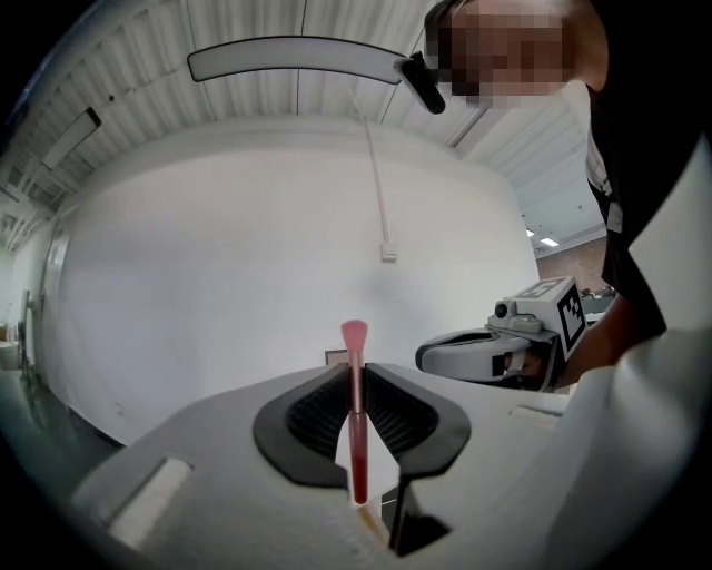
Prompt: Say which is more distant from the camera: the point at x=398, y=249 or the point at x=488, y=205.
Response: the point at x=488, y=205

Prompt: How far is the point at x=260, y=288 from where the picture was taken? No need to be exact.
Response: 767 mm

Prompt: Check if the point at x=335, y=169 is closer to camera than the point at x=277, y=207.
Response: no

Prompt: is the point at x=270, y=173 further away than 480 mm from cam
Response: yes

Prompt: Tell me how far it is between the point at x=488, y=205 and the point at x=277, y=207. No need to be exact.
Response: 1910 mm

